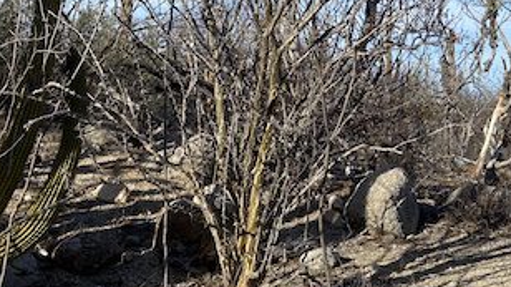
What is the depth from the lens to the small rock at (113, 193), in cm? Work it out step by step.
Edges: (91, 194), (130, 193)
Real span across the line of sight ≈ 26.7 cm
Span in the image = √((130 - 91)² + (194 - 193)²) = 39 px
Focal length ≈ 880 px
Distance = focal length × real span / span in the image = 880 × 26.7 / 39 = 602.5 cm
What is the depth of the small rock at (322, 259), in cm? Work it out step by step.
Edges: (300, 261), (340, 261)
Real span across the line of sight ≈ 23.6 cm
Span in the image = 340 - 300 = 40 px
Distance = focal length × real span / span in the image = 880 × 23.6 / 40 = 519.2 cm
